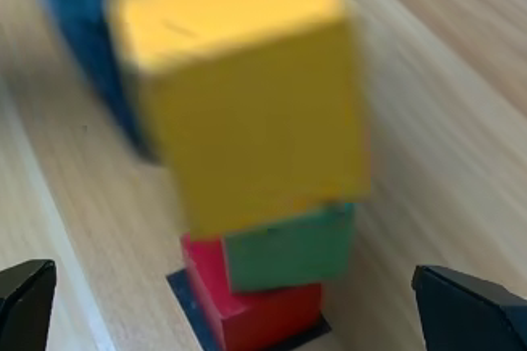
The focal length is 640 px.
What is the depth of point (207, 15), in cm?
12.2
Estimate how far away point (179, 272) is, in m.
0.277
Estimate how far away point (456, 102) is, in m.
0.309
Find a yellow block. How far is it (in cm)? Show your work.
Position in the image: (239, 53)
Edges: (144, 120), (360, 61)
Span in the image = √((360 − 144)² + (120 − 61)²) = 224 px
True span ≈ 4.1 cm
Depth = focal length × true span ÷ span in the image = 640 × 4.1 ÷ 224 = 11.7 cm
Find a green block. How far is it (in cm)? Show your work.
Position in the image: (303, 250)
Edges: (226, 263), (352, 237)
Span in the image = √((352 − 226)² + (263 − 237)²) = 129 px
True span ≈ 4.1 cm
Depth = focal length × true span ÷ span in the image = 640 × 4.1 ÷ 129 = 20.3 cm
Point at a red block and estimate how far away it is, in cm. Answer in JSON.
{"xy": [252, 322], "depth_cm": 23.2}
